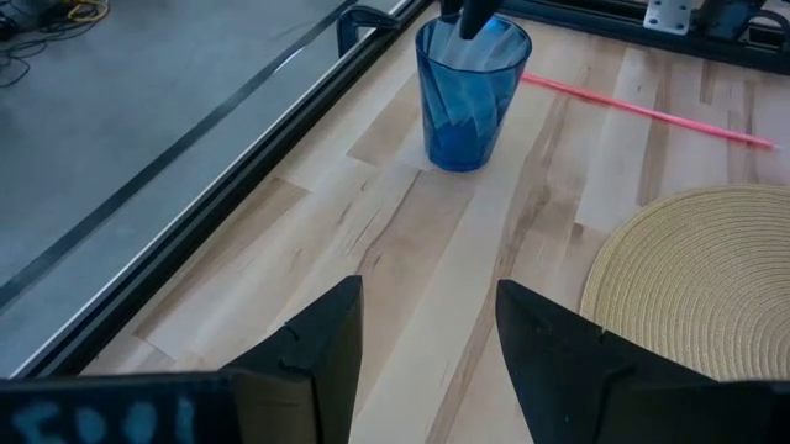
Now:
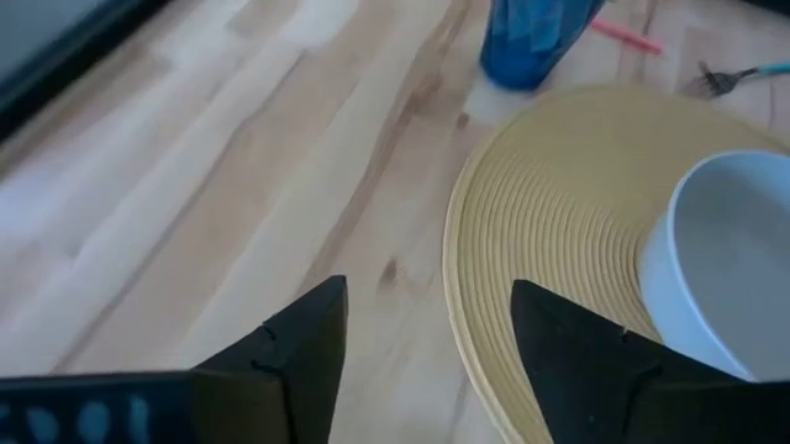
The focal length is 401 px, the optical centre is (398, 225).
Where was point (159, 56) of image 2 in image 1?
[296, 184]
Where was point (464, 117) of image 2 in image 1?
[578, 228]
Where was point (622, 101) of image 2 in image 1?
[741, 203]
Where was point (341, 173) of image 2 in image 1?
[466, 290]
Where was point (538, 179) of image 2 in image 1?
[666, 290]
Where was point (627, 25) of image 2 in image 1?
[728, 125]
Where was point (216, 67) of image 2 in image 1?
[344, 191]
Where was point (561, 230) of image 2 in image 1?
[702, 346]
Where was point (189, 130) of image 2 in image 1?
[325, 251]
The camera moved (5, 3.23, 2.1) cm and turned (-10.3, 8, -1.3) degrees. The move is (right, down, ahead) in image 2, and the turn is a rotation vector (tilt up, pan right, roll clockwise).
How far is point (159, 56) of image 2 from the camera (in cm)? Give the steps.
Match in image 1: (296, 184)
Lens distortion: small
Corrected for the turn = (296, 184) rotated by (10.3, -8, 1.3) degrees = (230, 102)
Parallax in x = 230 - 159 = 71 px
Pixels from centre = 230 - 398 = -168 px
Depth = (focal length * move right - pixels from centre * move ahead) / parallax = (401 * 5 - (-168) * 2.1) / 71 = (2005 - (-352.8)) / 71 = 2357.8 / 71 = 33.2 cm
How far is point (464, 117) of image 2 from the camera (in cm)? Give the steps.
Match in image 1: (578, 228)
Lens distortion: small
Corrected for the turn = (578, 228) rotated by (10.3, -8, 1.3) degrees = (517, 160)
Parallax in x = 517 - 464 = 53 px
Pixels from centre = 517 - 398 = 119 px
Depth = (focal length * move right - pixels from centre * move ahead) / parallax = (401 * 5 - 119 * 2.1) / 53 = (2005 - 249.9) / 53 = 1755.1 / 53 = 33.1 cm
